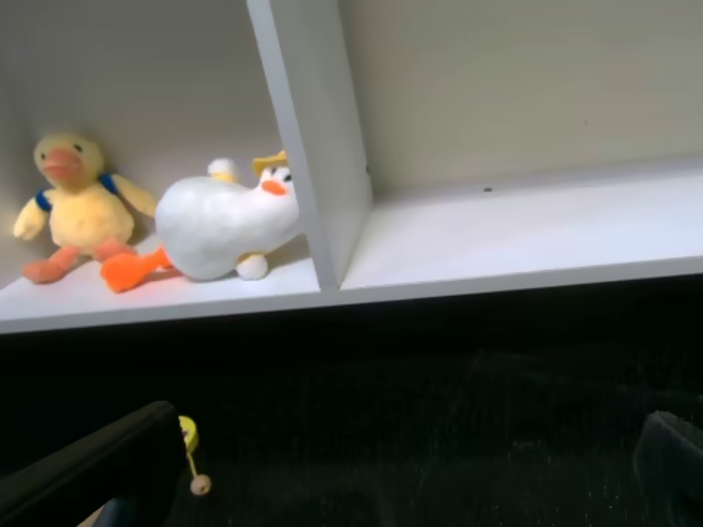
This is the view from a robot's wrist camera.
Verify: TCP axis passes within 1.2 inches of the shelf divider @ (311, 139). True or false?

false

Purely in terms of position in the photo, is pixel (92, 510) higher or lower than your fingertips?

lower

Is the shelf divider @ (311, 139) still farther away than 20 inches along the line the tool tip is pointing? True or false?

false

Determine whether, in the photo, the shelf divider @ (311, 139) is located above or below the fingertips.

above

